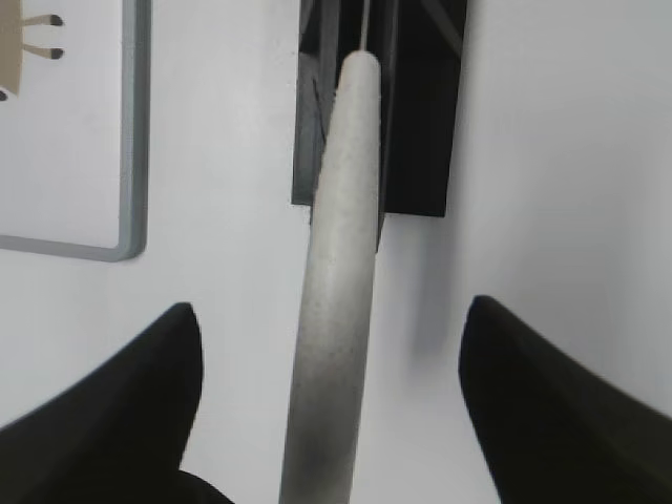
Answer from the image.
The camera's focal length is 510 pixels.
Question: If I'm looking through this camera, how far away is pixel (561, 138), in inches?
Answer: 10.1

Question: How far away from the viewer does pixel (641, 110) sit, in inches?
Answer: 9.9

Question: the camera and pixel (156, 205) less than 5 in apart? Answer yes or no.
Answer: No.

